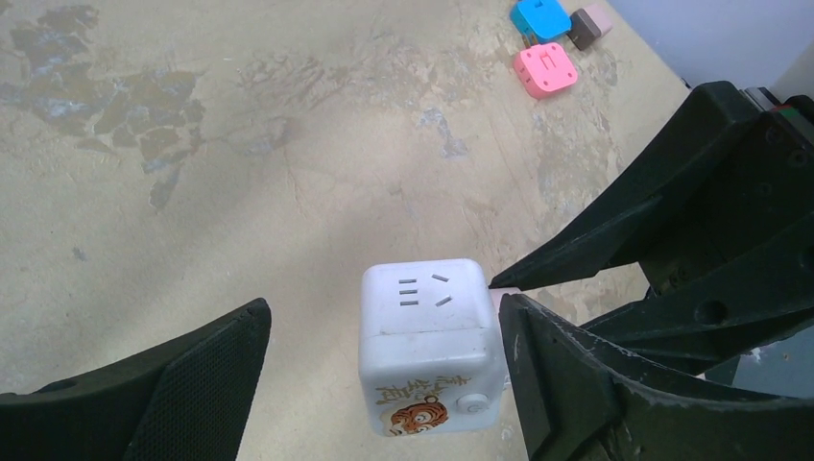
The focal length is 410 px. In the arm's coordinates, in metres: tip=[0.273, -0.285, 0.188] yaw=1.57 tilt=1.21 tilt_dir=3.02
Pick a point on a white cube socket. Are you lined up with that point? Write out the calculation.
White cube socket: pixel (431, 345)
Going straight down, the gripper lands at: (376, 311)
Error right in the picture: about 0.018 m
Error up in the picture: about -0.014 m
Picture right, in the arm's axes = (cos(yaw), sin(yaw)) = (cos(1.57), sin(1.57)) = (0.001, 1.000)
Picture up, in the arm's axes = (-sin(yaw), cos(yaw)) = (-1.000, 0.001)
Move = error right * picture right + error up * picture up = 0.018 * (0.001, 1.000) + (-0.014) * (-1.000, 0.001) = (0.014, 0.018) m
Goal = tip + move = (0.273, -0.285) + (0.014, 0.018) = (0.287, -0.267) m
Distance to move = sqrt(0.014^2 + 0.018^2) = 0.023 m
Lined up (within 0.02 m)? 0.023 >= 0.02, so no
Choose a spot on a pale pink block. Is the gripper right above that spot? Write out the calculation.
Pale pink block: pixel (543, 67)
Going straight down, the gripper lands at: (376, 311)
Error right in the picture: about 0.205 m
Error up in the picture: about 0.294 m
Picture right, in the arm's axes = (cos(yaw), sin(yaw)) = (cos(1.57), sin(1.57)) = (0.001, 1.000)
Picture up, in the arm's axes = (-sin(yaw), cos(yaw)) = (-1.000, 0.001)
Move = error right * picture right + error up * picture up = 0.205 * (0.001, 1.000) + 0.294 * (-1.000, 0.001) = (-0.294, 0.205) m
Goal = tip + move = (0.273, -0.285) + (-0.294, 0.205) = (-0.021, -0.080) m
Distance to move = sqrt((-0.294)^2 + 0.205^2) = 0.358 m
Lined up (within 0.02 m)? 0.358 >= 0.02, so no
